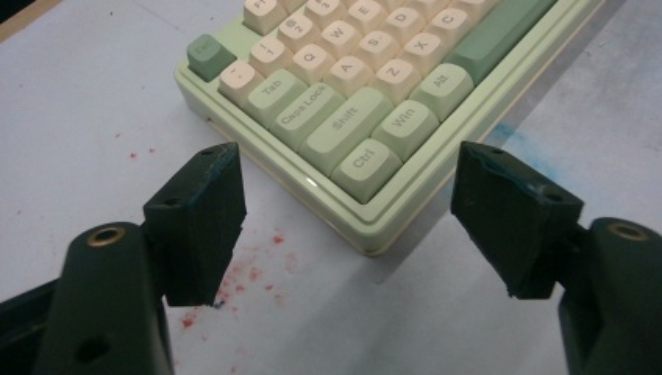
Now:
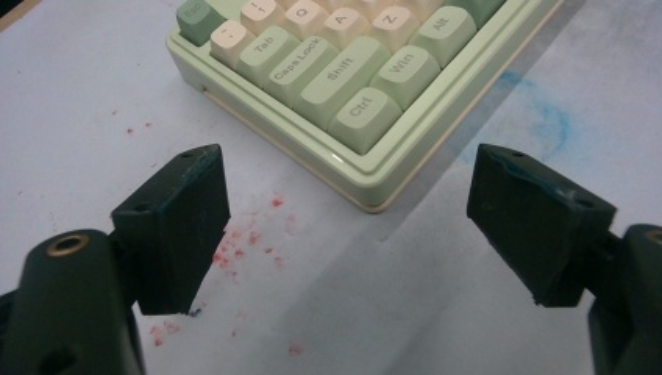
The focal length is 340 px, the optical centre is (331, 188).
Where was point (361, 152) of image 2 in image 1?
[362, 201]
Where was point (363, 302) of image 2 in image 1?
[358, 344]
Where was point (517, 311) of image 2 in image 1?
[503, 361]
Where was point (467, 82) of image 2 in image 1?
[464, 137]
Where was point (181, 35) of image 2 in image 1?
[190, 68]
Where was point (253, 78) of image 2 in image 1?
[260, 120]
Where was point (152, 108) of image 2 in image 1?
[156, 134]
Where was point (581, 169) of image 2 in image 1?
hidden
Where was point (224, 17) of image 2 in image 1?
[233, 55]
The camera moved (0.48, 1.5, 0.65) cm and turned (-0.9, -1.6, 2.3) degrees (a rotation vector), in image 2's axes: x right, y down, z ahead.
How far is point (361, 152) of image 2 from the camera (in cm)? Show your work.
Same point in image 1: (362, 201)
Lens distortion: small
Without the rotation = (362, 201) rotated by (0.9, 1.6, -2.3) degrees = (372, 194)
Disparity in y = 194 - 152 = 42 px
Pixels from centre = 194 - 188 = 6 px
Depth = (focal length * move down - pixels from centre * move ahead) / disparity = (340 * 1.5 - 6 * 0.65) / 42 = (510 - 3.9) / 42 = 506.1 / 42 = 12.1 cm
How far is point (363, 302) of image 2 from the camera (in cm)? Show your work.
Same point in image 1: (358, 344)
Lens distortion: small
Without the rotation = (358, 344) rotated by (0.9, 1.6, -2.3) degrees = (373, 337)
Disparity in y = 337 - 302 = 35 px
Pixels from centre = 337 - 188 = 149 px
Depth = (focal length * move down - pixels from centre * move ahead) / disparity = (340 * 1.5 - 149 * 0.65) / 35 = (510 - 96.85) / 35 = 413.15 / 35 = 11.8 cm
